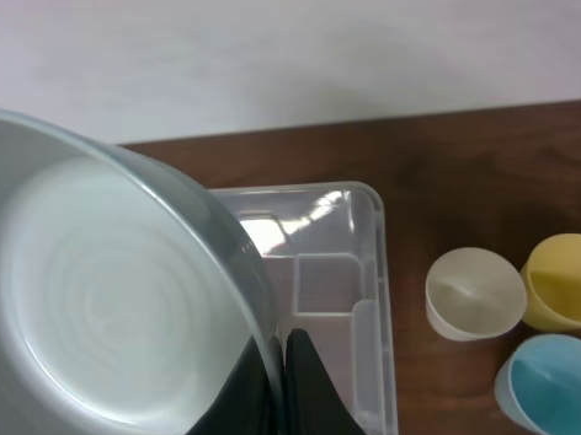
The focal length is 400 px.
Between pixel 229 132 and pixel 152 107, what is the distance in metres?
0.11

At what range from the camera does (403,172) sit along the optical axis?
49.0cm

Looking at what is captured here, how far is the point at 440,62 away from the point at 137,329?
0.42 metres

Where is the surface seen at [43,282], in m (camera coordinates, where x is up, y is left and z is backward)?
(-0.024, 0.093, -0.146)

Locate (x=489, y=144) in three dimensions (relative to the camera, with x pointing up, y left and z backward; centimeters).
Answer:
(8.8, -23.9, -48.7)

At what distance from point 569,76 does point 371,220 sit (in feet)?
1.05

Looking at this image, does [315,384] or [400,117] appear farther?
[400,117]

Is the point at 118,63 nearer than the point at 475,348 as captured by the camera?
No

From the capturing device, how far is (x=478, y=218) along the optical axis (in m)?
0.45

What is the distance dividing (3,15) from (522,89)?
0.57m

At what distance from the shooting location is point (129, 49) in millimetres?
419

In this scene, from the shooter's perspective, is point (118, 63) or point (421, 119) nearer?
point (118, 63)

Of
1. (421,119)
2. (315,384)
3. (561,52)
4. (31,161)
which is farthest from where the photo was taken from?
(421,119)

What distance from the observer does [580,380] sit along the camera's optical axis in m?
0.32

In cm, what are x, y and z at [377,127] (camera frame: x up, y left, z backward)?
(11.8, -11.3, -52.5)

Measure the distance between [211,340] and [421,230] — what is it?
360mm

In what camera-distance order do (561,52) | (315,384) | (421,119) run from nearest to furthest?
(315,384), (561,52), (421,119)

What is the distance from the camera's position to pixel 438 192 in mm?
470

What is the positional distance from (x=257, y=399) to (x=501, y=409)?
0.39 metres

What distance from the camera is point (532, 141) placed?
1.570ft

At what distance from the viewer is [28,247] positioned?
0.14 meters

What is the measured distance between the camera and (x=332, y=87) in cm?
47.4

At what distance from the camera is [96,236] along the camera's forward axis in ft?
0.46
